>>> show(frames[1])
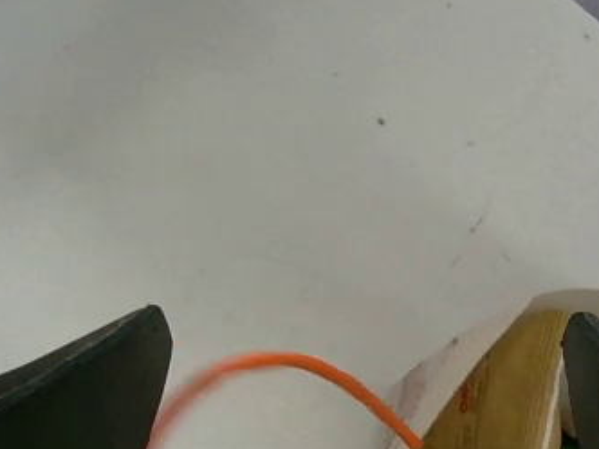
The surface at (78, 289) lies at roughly 51.3 cm from the camera.
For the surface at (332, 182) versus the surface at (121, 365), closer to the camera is the surface at (121, 365).
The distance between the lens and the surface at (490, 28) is 59.9 cm.
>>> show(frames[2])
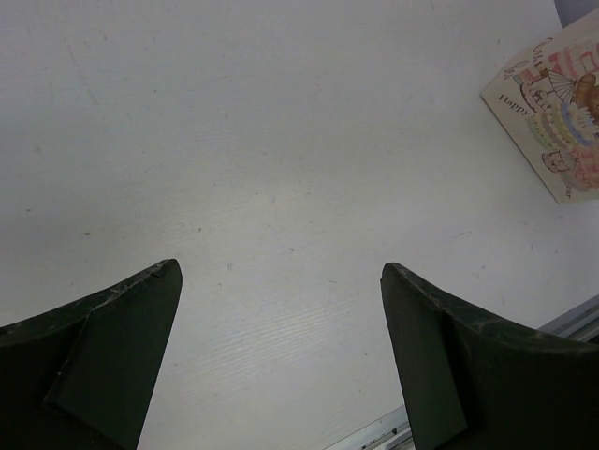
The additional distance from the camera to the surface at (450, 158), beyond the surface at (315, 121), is 6.9 cm.
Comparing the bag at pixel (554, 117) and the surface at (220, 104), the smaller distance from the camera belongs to the surface at (220, 104).
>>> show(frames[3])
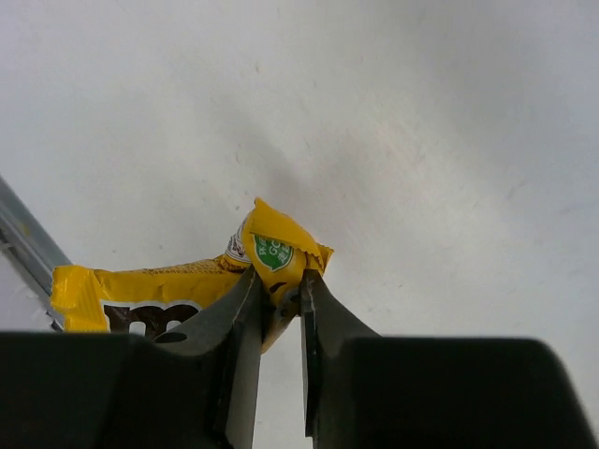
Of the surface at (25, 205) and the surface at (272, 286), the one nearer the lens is the surface at (272, 286).
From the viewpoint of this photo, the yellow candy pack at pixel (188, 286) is 12.9 cm away.
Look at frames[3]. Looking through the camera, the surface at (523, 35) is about 19.9 cm away.
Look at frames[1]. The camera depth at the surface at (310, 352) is 49.5 cm.
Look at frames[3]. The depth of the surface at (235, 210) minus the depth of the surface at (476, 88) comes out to 3.9 cm.
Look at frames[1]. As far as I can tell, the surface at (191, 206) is 53.6 cm from the camera.
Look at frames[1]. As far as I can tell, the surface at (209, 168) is 54.8 cm from the camera.
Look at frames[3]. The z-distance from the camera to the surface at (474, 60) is 20.5 cm.
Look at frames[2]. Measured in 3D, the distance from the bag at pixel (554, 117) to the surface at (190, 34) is 46.3 cm.
